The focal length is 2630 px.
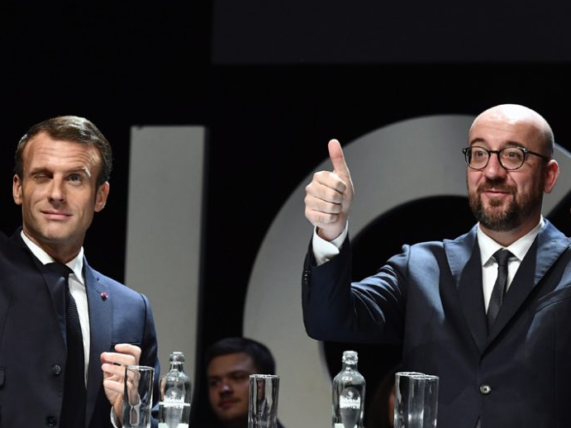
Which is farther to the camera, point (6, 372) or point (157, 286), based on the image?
point (157, 286)

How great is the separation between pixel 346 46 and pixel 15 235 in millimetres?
4314

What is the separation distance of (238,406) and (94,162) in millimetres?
4204

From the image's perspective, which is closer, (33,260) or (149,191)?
(33,260)

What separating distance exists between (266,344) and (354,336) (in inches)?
196

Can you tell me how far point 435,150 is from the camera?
1179 cm

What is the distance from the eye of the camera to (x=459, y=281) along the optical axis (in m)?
7.11

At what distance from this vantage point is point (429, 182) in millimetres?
11828

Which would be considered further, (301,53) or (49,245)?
(301,53)

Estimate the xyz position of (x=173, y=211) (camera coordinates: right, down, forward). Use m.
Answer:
(-0.52, -0.01, 12.28)

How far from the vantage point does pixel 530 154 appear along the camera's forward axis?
7.15m

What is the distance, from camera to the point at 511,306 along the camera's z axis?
687cm

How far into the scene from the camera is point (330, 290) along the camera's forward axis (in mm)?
6698

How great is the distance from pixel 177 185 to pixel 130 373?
20.2ft

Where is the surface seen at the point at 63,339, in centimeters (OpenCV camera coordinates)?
(-61, 34, 716)

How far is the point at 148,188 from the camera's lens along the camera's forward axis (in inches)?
489

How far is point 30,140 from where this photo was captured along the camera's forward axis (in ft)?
25.1

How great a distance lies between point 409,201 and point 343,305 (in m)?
5.15

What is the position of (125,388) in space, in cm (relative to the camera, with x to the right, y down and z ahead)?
(-37, 41, 613)

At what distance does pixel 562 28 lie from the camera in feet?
36.8

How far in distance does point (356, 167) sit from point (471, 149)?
4752mm
